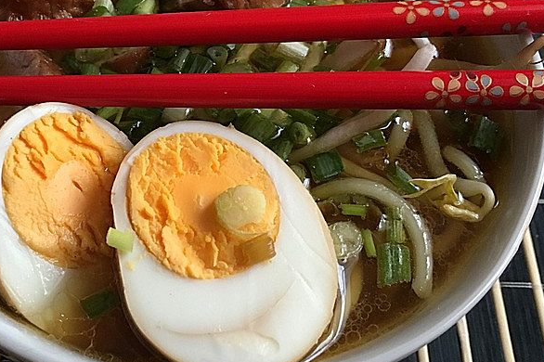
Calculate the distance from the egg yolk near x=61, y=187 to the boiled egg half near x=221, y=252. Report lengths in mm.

Around 36 mm

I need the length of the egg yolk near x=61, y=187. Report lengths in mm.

Around 31 mm

